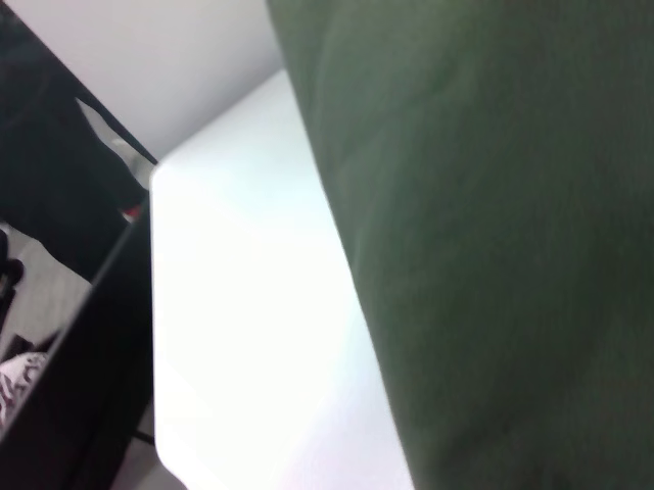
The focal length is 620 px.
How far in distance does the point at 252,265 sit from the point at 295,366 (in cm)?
11.9

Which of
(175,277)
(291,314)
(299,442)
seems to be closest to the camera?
(299,442)

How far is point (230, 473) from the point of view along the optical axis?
31.7 centimetres

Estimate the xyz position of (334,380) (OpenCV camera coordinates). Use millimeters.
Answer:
(1, 68, 320)

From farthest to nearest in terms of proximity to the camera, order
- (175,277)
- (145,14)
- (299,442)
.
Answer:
(145,14), (175,277), (299,442)

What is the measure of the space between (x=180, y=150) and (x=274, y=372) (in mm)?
420

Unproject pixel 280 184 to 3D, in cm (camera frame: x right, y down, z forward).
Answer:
(-4.3, -5.3, 51.3)

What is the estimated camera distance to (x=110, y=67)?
67.4 centimetres

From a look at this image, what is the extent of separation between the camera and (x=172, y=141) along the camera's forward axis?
73.2 centimetres

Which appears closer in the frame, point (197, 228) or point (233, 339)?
point (233, 339)

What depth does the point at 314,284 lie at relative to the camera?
15.20 inches

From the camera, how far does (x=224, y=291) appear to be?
44.2 centimetres

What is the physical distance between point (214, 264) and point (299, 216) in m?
0.080

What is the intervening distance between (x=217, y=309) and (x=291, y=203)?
10.3cm

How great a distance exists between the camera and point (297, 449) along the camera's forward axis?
11.91 inches

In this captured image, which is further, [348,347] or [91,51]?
[91,51]

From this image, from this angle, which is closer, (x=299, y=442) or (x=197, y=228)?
(x=299, y=442)

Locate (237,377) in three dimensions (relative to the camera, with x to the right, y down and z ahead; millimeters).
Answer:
(-56, 76, 365)

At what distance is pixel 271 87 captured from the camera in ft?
2.251

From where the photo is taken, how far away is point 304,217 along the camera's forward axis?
451mm

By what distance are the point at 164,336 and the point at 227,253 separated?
0.078 metres

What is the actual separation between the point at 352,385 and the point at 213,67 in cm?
49.7

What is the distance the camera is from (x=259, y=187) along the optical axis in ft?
1.750
